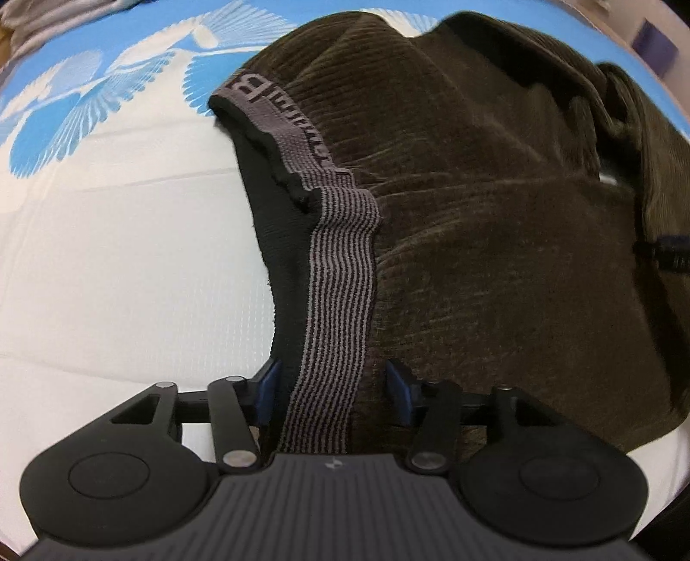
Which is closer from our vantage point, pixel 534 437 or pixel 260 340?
pixel 534 437

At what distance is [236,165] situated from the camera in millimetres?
228

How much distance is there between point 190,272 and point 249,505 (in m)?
0.18

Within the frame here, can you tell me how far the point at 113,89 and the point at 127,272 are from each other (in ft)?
0.92

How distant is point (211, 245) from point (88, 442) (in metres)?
0.17

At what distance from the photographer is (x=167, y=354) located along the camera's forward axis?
17.9 centimetres

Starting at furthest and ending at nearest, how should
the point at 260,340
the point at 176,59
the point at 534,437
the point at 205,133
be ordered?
the point at 176,59
the point at 205,133
the point at 260,340
the point at 534,437

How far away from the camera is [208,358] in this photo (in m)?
0.18

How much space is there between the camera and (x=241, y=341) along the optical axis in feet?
0.60

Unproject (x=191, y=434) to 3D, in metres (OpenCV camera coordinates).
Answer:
(-0.083, 0.084, 0.157)

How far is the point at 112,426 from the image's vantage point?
2.39 inches

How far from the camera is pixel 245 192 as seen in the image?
0.719 feet

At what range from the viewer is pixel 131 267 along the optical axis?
0.20 m

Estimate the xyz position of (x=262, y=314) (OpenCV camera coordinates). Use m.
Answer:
(-0.044, 0.016, 0.190)

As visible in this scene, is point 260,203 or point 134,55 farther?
point 134,55

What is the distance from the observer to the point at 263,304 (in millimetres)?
192

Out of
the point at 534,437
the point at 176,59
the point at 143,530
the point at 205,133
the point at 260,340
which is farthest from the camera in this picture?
the point at 176,59

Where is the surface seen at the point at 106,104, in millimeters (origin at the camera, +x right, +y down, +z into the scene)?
(-273, -219, 261)

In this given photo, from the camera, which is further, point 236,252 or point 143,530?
point 236,252

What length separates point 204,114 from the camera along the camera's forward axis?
24.8cm

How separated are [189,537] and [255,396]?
0.06 metres

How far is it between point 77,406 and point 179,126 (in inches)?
9.87

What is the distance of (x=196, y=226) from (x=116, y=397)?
13.1cm
